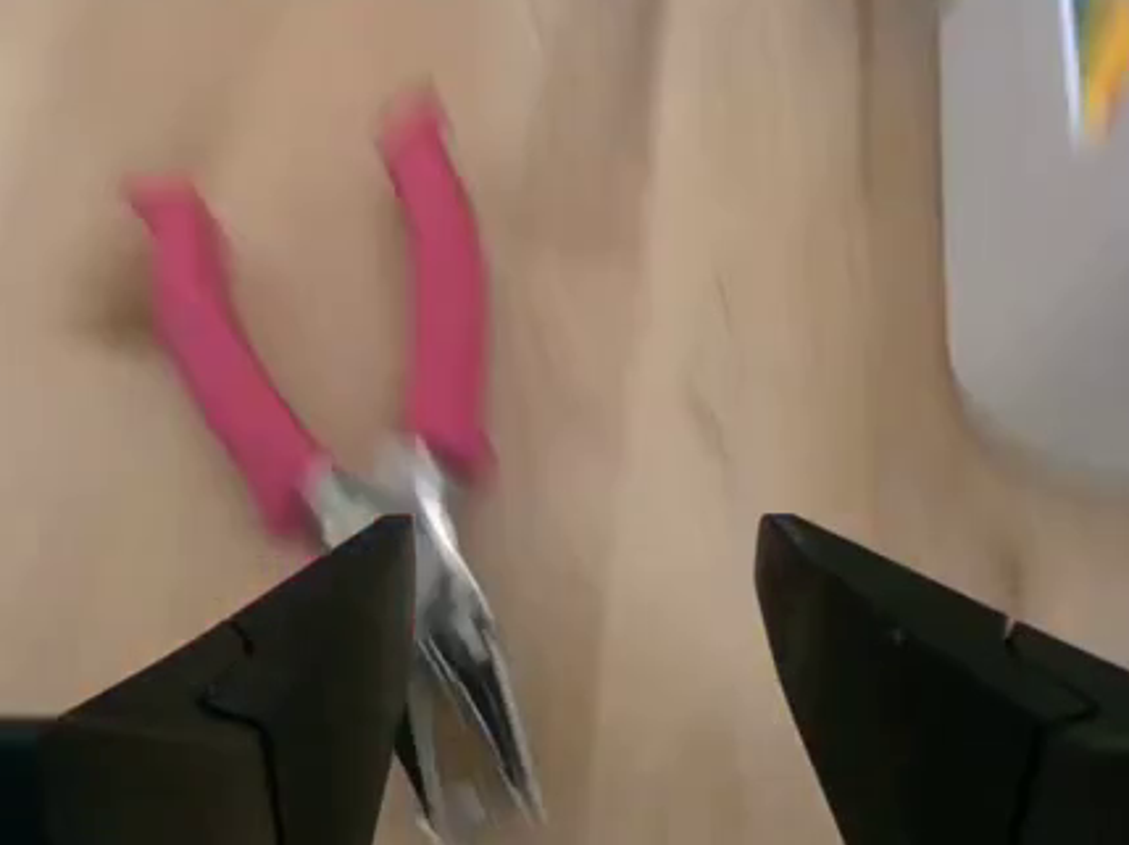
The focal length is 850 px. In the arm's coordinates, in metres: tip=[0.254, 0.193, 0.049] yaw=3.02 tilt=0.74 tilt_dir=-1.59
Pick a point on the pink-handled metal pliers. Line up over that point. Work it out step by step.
Pink-handled metal pliers: at (309, 498)
Spot straight below the gripper: (586, 607)
Offset right in the picture ≈ -0.049 m
Offset up in the picture ≈ 0.017 m
Picture right, in the arm's axes = (cos(yaw), sin(yaw)) = (cos(3.02), sin(3.02)) = (-0.993, 0.121)
Picture up, in the arm's axes = (-sin(yaw), cos(yaw)) = (-0.121, -0.993)
Move = offset right * picture right + offset up * picture up = -0.049 * (-0.993, 0.121) + 0.017 * (-0.121, -0.993) = (0.047, -0.023) m
Target = tip + move = (0.254, 0.193) + (0.047, -0.023) = (0.301, 0.170) m
Distance to move = sqrt(0.047^2 + (-0.023)^2) = 0.052 m
Lined up to begin with (within 0.02 m)? 0.052 >= 0.02, so no
